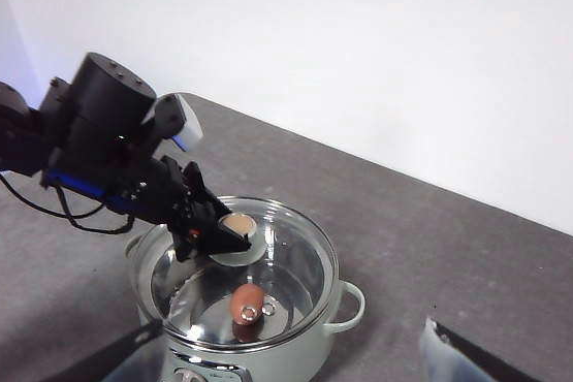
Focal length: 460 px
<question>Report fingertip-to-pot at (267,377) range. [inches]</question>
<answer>About 15.4 inches</answer>
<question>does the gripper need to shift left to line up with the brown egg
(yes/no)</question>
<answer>Yes</answer>
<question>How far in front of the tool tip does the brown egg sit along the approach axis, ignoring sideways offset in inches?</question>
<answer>About 15.2 inches</answer>
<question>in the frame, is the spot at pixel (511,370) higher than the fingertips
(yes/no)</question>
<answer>No</answer>
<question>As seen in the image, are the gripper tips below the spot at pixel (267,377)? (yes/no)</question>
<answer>No</answer>
